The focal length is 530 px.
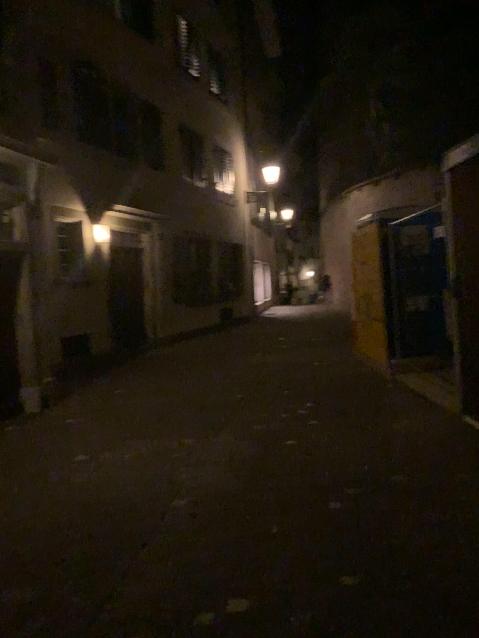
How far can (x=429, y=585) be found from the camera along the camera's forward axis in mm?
2543

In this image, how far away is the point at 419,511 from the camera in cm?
330

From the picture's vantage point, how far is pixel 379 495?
355 centimetres

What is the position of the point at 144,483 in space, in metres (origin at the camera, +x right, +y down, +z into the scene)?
(-0.71, 1.30, 4.05)

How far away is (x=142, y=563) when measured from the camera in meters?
2.95

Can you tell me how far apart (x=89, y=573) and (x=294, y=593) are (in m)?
1.11

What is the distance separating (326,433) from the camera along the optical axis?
4977 mm

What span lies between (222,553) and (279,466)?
4.33 ft

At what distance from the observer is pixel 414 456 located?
422cm

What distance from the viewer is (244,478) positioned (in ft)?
13.2

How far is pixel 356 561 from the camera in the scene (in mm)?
2807

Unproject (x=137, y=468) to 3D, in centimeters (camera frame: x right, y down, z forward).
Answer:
(-82, 128, 435)

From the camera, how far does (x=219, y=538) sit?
10.4 ft

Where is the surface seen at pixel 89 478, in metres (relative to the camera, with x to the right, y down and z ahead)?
(-1.16, 1.30, 4.16)
